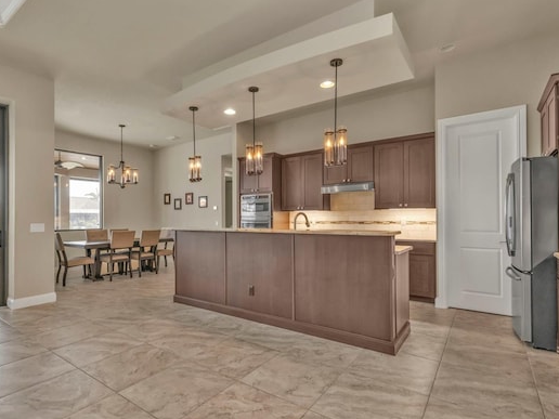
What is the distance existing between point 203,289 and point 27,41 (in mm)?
3539

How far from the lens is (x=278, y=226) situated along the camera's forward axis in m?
6.16

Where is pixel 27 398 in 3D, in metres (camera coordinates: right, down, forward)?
(-1.65, 1.24, 2.04)

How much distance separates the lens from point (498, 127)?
3.94 meters

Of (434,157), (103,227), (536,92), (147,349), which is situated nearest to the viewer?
(147,349)

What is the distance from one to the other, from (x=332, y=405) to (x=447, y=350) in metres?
1.45

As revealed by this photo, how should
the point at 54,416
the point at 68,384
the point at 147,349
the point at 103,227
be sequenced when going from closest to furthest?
the point at 54,416, the point at 68,384, the point at 147,349, the point at 103,227

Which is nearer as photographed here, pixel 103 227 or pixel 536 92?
pixel 536 92

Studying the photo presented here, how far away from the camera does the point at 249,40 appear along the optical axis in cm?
360

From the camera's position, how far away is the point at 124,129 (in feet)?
23.8

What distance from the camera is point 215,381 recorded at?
7.49 feet

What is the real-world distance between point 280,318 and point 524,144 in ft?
11.2

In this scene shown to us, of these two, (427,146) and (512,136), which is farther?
(427,146)

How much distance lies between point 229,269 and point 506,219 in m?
3.01

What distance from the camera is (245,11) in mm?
3094

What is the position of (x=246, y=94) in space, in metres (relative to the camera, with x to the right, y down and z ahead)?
(-0.42, -1.44, 4.01)

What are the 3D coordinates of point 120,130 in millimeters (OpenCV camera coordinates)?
(-3702, -1838, 7334)

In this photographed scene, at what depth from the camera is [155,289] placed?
5.23 metres

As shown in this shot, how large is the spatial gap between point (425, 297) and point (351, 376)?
2.57m

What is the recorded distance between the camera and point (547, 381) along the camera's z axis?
2.34m

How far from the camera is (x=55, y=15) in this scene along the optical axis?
3.11 meters

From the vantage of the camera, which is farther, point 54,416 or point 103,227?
point 103,227

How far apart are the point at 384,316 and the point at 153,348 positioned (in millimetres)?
2085
